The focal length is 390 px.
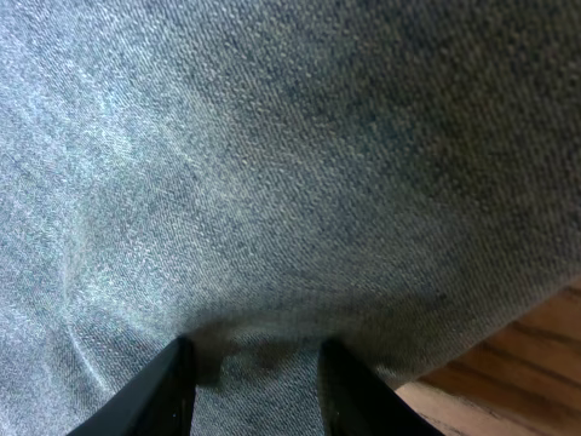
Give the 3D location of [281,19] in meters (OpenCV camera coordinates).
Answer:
(-0.002, -0.038, 0.075)

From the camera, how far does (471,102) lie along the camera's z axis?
7.3 cm

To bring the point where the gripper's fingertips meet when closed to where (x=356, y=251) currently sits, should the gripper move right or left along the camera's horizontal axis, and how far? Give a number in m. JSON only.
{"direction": "right", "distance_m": 0.023}

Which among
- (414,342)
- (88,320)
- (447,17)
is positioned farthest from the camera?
(88,320)

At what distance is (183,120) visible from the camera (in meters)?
0.09

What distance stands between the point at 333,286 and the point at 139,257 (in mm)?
52

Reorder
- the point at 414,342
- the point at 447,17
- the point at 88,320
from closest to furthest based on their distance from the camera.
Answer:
the point at 447,17
the point at 414,342
the point at 88,320

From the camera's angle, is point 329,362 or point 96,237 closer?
point 329,362

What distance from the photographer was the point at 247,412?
108mm

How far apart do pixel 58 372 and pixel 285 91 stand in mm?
131

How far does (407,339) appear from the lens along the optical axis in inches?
3.65

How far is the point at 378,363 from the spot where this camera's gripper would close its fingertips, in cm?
3.0

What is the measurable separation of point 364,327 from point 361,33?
63 millimetres

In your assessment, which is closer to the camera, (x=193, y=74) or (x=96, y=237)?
(x=193, y=74)

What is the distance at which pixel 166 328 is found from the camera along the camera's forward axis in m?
0.11

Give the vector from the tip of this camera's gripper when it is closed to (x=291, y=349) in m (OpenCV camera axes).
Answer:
(0.009, -0.002, 0.004)

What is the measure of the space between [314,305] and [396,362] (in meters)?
0.02

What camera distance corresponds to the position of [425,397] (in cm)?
9.8

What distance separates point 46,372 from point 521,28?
0.17m

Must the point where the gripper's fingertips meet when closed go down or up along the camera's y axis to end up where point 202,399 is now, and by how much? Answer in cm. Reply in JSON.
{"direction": "down", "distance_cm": 1.8}

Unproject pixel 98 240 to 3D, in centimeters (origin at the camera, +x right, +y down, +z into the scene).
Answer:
(-5.5, 0.6, 10.8)

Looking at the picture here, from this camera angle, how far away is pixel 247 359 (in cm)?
10.3

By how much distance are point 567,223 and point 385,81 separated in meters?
0.04

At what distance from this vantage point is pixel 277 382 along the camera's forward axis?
4.03 inches

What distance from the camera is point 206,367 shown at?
0.11 meters

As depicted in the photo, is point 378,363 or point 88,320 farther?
point 88,320

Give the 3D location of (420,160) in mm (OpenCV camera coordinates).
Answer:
(25, -11, 78)
